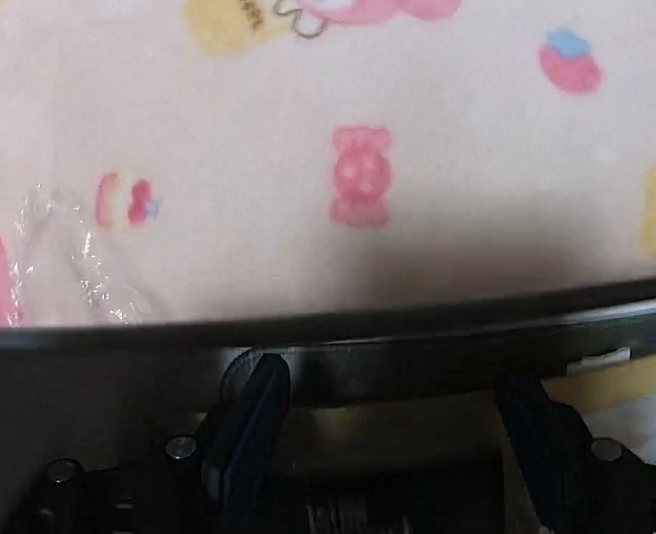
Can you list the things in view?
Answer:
Printed pale pink fabric, crinkled clear plastic, dark curved edge, black gripper fingers
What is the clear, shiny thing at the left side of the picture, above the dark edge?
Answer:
It looks like a crinkled piece of clear plastic.
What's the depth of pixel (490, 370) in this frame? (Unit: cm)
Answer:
About 12.1 cm.
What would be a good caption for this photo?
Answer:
A robot gripper's black fingers point toward a pale pink fabric with cartoon prints beyond a dark curved edge.
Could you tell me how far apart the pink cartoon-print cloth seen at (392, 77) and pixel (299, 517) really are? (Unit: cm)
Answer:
About 14.0 cm.
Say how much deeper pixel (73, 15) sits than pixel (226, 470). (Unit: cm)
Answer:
About 6.5 cm.
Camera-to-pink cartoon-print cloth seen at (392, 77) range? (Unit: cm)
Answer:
About 13.3 cm.
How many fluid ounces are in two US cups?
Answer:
There are 16 US fluid ounces in two US cups.
